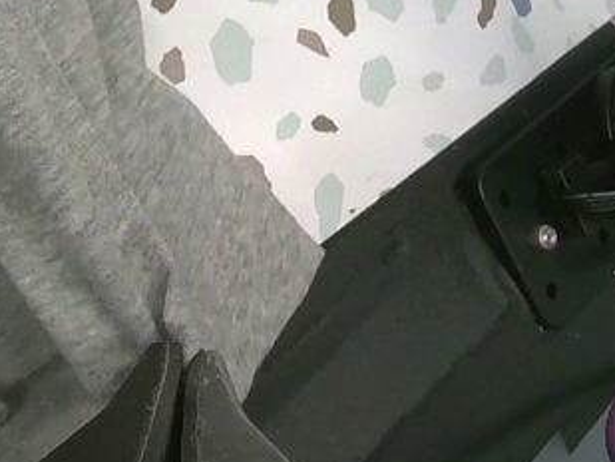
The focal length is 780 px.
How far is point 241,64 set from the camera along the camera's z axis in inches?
9.74

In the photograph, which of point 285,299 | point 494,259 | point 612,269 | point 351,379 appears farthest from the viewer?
point 612,269

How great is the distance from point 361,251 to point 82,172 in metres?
0.123

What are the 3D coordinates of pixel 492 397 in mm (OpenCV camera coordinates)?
(66, 60, 286)

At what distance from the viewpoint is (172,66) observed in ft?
0.762

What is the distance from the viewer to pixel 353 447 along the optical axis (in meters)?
0.248

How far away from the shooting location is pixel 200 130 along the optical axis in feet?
0.723

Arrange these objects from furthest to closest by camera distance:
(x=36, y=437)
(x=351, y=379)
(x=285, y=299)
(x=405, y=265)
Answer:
(x=405, y=265)
(x=351, y=379)
(x=285, y=299)
(x=36, y=437)

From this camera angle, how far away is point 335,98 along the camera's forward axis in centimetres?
26.8

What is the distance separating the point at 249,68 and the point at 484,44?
0.112 m

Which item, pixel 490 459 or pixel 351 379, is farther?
pixel 490 459

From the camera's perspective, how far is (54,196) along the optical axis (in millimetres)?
157

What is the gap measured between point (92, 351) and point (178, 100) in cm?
8.5

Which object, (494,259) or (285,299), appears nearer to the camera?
(285,299)

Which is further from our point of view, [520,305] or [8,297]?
[520,305]

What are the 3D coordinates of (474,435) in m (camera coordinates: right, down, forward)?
(0.058, 0.072, 0.278)

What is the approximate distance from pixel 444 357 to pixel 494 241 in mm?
49

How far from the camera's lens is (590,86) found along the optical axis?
13.01 inches

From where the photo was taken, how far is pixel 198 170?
0.215m

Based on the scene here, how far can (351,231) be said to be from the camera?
0.263m

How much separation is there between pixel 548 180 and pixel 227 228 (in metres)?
0.146

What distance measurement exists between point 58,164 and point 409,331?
149mm

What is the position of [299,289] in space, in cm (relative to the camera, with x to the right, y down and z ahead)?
(-0.3, 1.8, 23.5)
